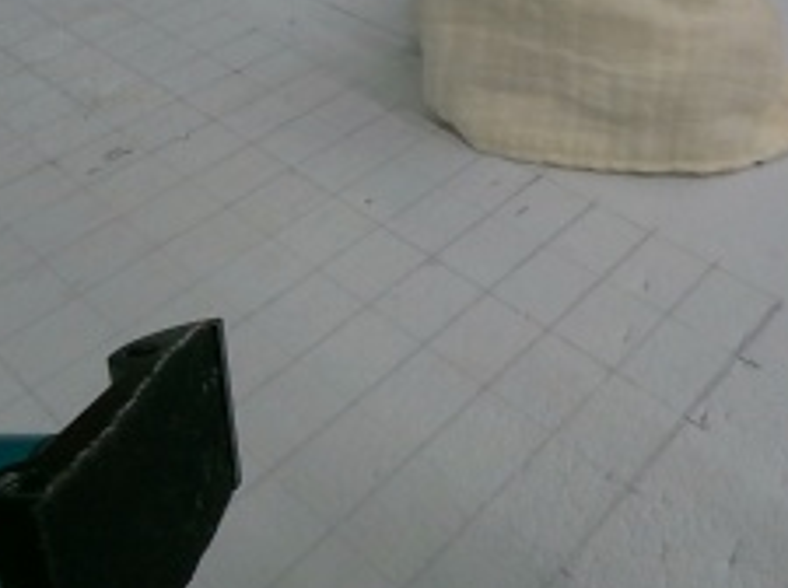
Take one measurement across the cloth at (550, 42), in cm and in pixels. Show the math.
True size: about 10.7 cm
Edges: (422, 42), (779, 42)
Size in the image = 779 - 422 = 357 px
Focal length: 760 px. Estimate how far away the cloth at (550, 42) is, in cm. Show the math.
Depth = focal length * true size / size in the image = 760 * 10.7 / 357 = 22.8 cm
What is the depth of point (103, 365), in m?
0.178
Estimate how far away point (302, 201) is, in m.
0.219
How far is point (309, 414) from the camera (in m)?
0.170
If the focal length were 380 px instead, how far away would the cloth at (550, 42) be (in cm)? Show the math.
Depth = focal length * true size / size in the image = 380 * 10.7 / 357 = 11.4 cm
